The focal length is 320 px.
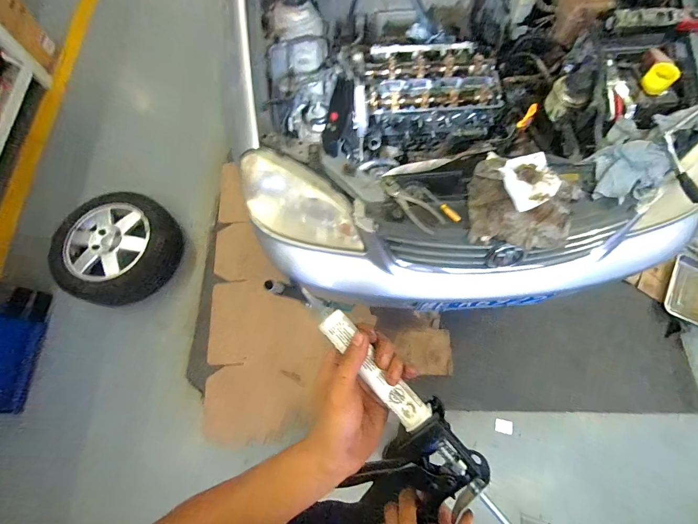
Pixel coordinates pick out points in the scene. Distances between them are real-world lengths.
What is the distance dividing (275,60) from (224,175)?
922mm

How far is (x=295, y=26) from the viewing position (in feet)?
3.497

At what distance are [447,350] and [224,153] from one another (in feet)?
5.192

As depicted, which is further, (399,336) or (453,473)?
(399,336)

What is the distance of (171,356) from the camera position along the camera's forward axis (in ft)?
5.241

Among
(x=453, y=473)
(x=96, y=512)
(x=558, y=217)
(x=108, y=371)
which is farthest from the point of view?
(x=108, y=371)

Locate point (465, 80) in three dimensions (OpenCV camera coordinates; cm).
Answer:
(38.1, -59.4, 105.7)

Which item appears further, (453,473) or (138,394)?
(138,394)

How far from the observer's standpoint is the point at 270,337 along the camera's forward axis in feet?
5.421

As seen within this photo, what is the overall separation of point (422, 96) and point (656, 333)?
159.2cm

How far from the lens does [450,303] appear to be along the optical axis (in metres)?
1.095

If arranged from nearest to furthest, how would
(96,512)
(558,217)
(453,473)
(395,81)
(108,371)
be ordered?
1. (453,473)
2. (558,217)
3. (395,81)
4. (96,512)
5. (108,371)

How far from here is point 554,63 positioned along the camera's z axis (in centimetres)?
117.7

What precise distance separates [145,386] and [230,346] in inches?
16.86

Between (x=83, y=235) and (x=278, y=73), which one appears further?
(x=83, y=235)

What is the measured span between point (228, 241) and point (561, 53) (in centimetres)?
167.1

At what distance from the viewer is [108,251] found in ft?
5.072

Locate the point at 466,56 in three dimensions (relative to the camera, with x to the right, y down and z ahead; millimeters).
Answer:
(394, -692, 1088)

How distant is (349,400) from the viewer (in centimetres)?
31.3

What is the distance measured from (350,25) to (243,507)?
4.844ft

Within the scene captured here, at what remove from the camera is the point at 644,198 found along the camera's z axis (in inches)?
35.66

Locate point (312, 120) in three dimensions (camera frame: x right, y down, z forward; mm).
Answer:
(-124, -482, 1102)

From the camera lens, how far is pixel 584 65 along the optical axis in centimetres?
101.5
